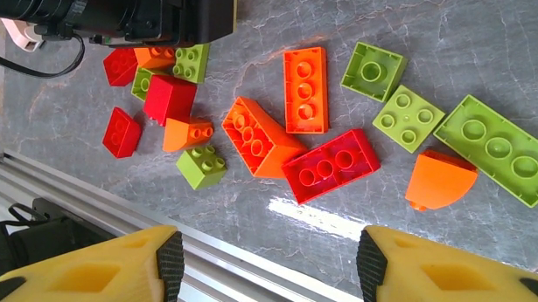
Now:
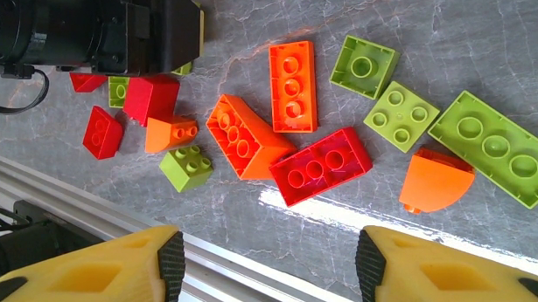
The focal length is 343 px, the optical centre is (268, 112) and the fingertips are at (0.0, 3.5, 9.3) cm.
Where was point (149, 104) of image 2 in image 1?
[168, 104]
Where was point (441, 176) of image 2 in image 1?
[445, 176]
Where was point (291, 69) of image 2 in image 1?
[304, 73]
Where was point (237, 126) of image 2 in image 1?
[252, 126]
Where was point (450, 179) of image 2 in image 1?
[454, 178]
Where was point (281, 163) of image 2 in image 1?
[293, 162]
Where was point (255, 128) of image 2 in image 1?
[269, 129]
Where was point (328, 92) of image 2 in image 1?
[339, 96]
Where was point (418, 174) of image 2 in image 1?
[424, 173]
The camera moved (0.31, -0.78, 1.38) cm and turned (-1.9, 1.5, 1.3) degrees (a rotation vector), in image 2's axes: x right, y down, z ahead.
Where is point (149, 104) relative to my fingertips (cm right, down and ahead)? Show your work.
Match in image 1: (168, 104)
Lens distortion: small
Without the rotation = (168, 104) rotated by (1.9, -1.5, -1.3) degrees = (158, 95)
Parallax in x = 158 - 149 = 9 px, too small to triangulate
Depth by eye ≈ 29.5 cm
Right of the camera = (x - centre x) · depth / focal length = (149 - 268) · 29.5 / 343 = -10.2 cm
Down from the camera = (y - centre y) · depth / focal length = (104 - 112) · 29.5 / 343 = -0.7 cm
From the fingertips = (right, down, depth) - fingertips = (-10.2, -0.7, 29.5) - (0.0, 3.5, 9.3) = (-10.2, -4.2, 20.2) cm
Between the fingers? no
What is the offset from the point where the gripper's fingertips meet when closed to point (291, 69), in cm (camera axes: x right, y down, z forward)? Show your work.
Match in image 1: (304, 73)
Lens distortion: small
Without the rotation = (304, 73) rotated by (1.9, -1.5, -1.3) degrees = (294, 61)
Parallax in y = 61 - 69 = -8 px, too small to triangulate
Depth by eye ≈ 24.8 cm
Right of the camera = (x - centre x) · depth / focal length = (291 - 268) · 24.8 / 343 = 1.7 cm
Down from the camera = (y - centre y) · depth / focal length = (69 - 112) · 24.8 / 343 = -3.1 cm
From the fingertips = (right, down, depth) - fingertips = (1.7, -3.1, 24.8) - (0.0, 3.5, 9.3) = (1.7, -6.6, 15.5) cm
Between the fingers? no
